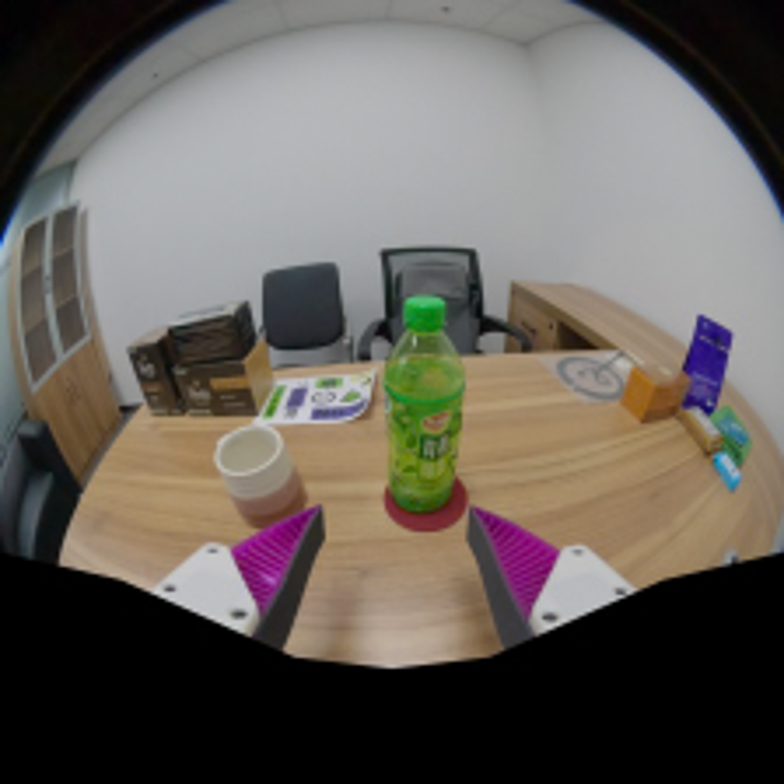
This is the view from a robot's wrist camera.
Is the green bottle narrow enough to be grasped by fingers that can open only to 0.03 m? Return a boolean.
false
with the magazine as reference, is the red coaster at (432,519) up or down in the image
down
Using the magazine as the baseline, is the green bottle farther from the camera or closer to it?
closer
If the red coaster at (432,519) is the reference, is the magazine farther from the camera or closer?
farther
